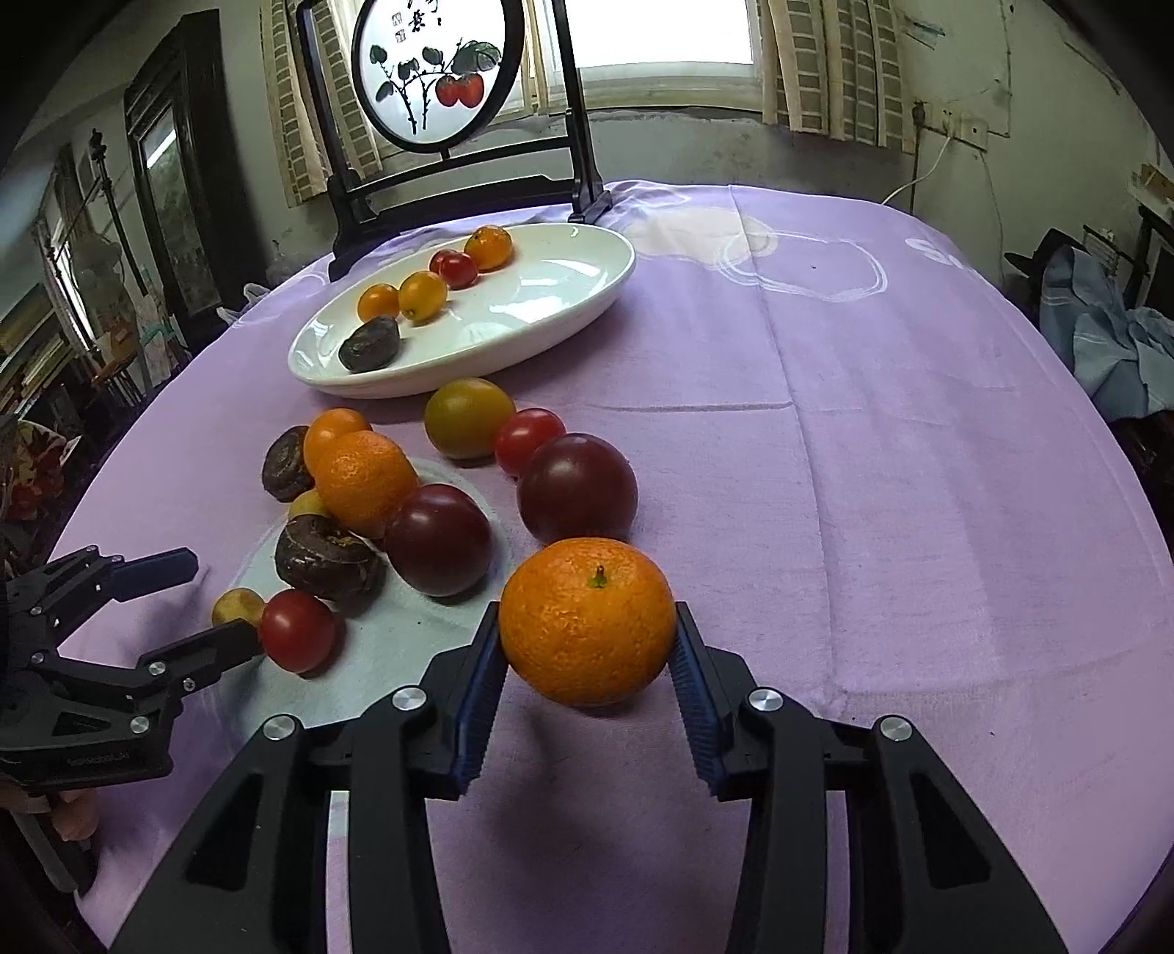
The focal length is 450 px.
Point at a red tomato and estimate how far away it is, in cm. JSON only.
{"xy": [536, 425], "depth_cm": 17.8}
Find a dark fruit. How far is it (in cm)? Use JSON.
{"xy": [577, 488], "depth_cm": 14.1}
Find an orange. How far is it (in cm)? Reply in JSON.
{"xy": [588, 614], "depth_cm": 9.4}
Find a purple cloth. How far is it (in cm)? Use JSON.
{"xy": [886, 501], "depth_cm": 15.4}
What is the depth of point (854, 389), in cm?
20.0
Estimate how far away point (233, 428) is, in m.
0.265
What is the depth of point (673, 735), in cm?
11.4
